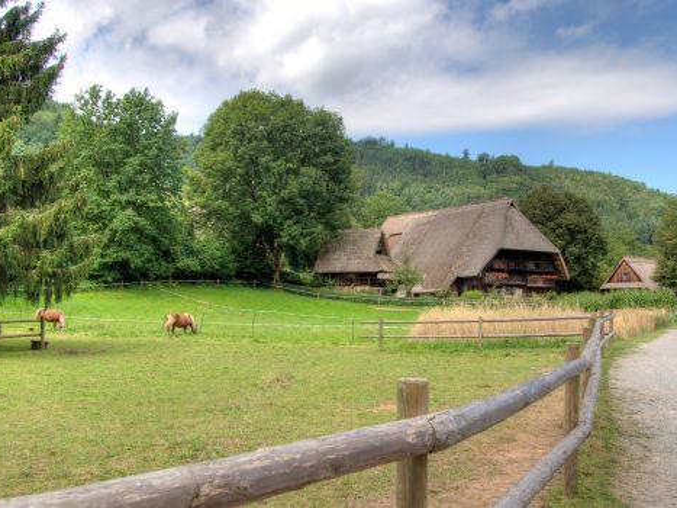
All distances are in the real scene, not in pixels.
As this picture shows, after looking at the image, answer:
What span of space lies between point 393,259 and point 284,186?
1259cm

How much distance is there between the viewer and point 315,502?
5.25m

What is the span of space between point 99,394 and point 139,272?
34.1m

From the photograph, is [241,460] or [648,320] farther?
[648,320]

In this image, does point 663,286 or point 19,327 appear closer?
point 19,327

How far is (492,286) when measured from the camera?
155ft

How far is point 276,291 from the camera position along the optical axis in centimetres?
4924

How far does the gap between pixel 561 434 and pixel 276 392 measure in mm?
5128

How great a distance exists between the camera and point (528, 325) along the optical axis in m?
20.1

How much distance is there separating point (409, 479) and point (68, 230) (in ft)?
57.1

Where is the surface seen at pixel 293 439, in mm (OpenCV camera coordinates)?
(-551, 2262, 7331)

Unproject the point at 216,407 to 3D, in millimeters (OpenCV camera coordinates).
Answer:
(-1940, 2435, 9537)

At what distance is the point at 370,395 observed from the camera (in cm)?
1070

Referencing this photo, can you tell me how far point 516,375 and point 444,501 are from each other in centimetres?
846

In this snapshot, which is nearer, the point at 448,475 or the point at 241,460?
the point at 241,460

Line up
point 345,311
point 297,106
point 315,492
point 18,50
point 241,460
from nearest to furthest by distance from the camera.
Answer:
point 241,460
point 315,492
point 18,50
point 345,311
point 297,106

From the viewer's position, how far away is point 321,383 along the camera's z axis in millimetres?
11992

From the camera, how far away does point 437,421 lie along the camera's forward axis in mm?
2776

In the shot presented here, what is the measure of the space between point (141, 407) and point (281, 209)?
39047 millimetres

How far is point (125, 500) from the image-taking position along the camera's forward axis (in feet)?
5.11

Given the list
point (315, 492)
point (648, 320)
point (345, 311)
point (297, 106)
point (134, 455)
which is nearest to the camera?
point (315, 492)

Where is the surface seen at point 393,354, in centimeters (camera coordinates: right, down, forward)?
(166, 303, 1803)

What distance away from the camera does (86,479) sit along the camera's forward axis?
19.0 ft
